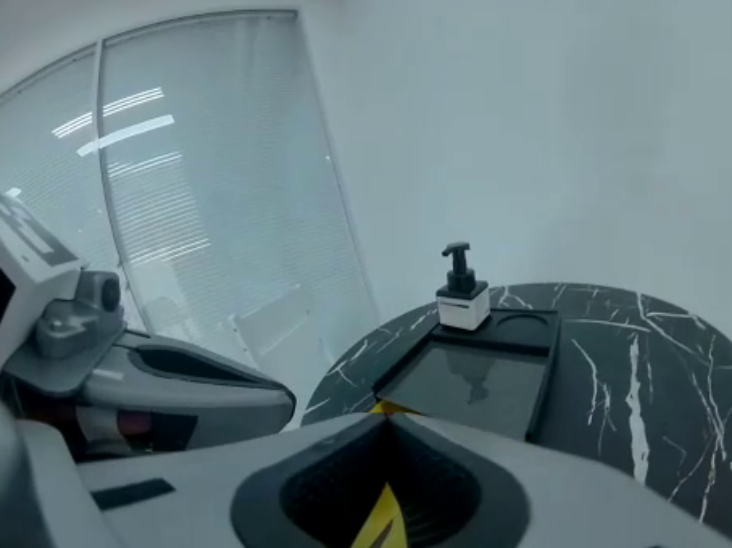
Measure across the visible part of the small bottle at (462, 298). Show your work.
Actual size ~ 14.0 cm
Edge pixels: (462, 242), (462, 329)
Apparent size = 329 - 242 = 87 px
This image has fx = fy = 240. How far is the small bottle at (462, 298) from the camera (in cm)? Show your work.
Distance = focal length * actual size / apparent size = 240 * 14.0 / 87 = 38.6 cm
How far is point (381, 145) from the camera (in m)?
1.032
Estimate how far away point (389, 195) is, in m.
1.096
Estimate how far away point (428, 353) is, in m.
0.383
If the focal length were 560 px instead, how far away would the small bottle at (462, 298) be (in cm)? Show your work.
Distance = focal length * actual size / apparent size = 560 * 14.0 / 87 = 90.1 cm
